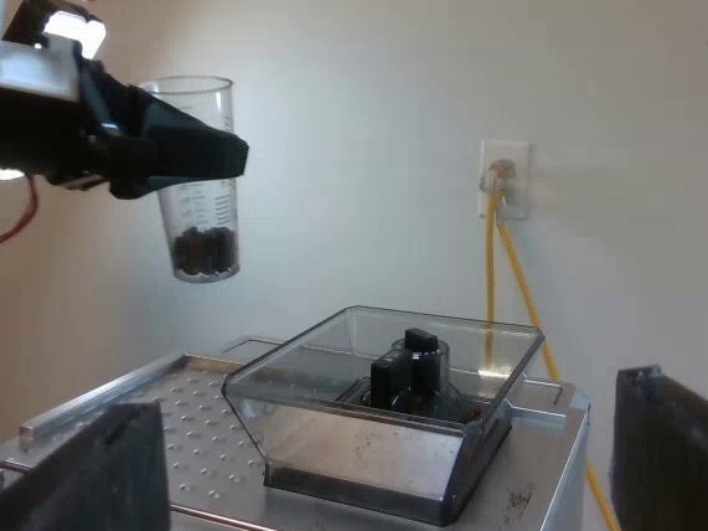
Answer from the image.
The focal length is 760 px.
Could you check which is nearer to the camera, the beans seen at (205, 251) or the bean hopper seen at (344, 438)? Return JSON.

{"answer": "bean hopper"}

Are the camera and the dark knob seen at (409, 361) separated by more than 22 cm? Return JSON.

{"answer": true}

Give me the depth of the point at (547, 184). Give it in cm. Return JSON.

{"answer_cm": 118.2}

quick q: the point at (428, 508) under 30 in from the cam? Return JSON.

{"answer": true}

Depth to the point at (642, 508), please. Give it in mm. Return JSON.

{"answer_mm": 99}

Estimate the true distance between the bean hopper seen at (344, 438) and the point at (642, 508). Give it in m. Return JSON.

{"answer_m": 0.260}

